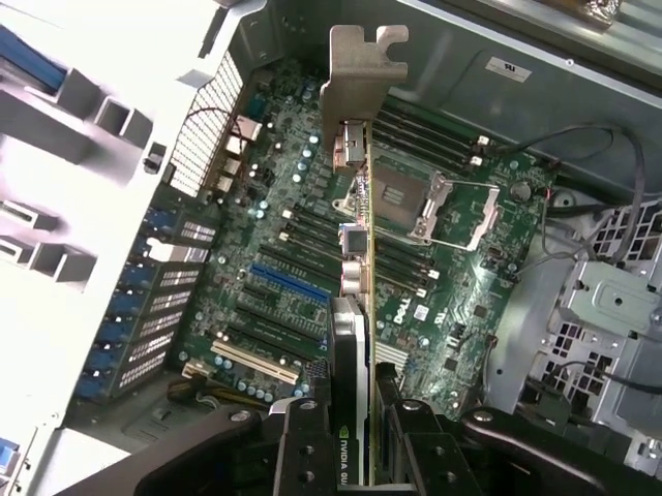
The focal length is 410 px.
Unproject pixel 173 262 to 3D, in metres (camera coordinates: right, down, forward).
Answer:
(-0.119, 0.007, 0.309)

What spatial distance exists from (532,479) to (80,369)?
0.250 meters

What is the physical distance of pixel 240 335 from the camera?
38.8cm

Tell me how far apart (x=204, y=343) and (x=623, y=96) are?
385mm

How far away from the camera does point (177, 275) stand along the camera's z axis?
329 mm

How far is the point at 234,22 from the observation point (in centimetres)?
26.5

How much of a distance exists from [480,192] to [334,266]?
16.0cm

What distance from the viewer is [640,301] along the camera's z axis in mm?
318

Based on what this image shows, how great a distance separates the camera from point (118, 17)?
16.60 inches

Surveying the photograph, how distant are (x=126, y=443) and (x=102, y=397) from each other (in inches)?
1.84

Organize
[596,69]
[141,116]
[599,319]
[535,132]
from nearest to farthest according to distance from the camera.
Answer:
[596,69]
[599,319]
[535,132]
[141,116]

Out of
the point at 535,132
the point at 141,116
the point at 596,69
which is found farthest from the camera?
the point at 141,116

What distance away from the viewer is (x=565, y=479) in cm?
8.0

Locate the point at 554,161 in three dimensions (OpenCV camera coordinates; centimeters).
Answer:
(21.4, -8.7, 38.4)

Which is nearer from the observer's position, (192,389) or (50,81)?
(192,389)

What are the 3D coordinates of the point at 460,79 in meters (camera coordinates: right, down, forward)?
(0.106, -0.142, 0.329)

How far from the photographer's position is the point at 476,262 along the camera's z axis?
15.56 inches

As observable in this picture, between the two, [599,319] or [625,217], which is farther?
[625,217]

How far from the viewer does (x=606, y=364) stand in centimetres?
32.8

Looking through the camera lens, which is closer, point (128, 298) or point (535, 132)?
point (128, 298)

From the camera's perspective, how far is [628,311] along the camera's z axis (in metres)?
0.318

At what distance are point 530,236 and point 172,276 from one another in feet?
1.087

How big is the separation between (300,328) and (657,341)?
296 millimetres
